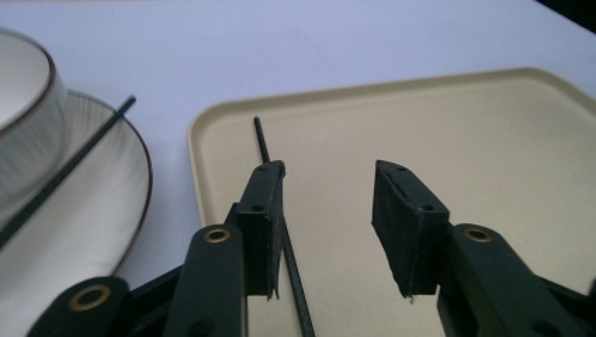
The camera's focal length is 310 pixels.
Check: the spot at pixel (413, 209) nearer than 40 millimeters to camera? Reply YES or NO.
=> NO.
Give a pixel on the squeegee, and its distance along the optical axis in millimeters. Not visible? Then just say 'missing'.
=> missing
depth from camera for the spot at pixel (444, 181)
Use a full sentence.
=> Measured from the camera, the spot at pixel (444, 181) is 215 millimeters away.
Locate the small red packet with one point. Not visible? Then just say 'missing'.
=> missing
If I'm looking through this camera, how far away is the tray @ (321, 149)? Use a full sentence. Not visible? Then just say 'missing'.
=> Relative to the camera, the tray @ (321, 149) sits at a depth of 221 millimeters.
